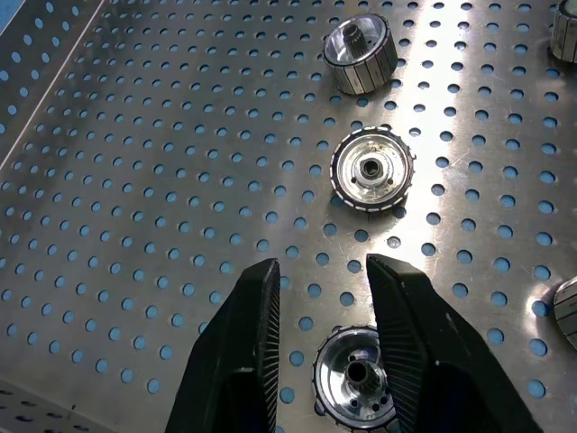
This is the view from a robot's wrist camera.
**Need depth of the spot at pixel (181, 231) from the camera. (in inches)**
8 inches

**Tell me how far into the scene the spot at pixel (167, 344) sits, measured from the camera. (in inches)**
7 inches

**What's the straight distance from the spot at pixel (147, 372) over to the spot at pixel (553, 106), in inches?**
10 inches

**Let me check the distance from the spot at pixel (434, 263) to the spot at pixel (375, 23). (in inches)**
5 inches

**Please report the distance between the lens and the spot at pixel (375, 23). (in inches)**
8 inches

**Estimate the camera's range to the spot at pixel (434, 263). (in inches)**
7 inches

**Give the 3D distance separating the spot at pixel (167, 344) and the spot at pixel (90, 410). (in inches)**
2 inches

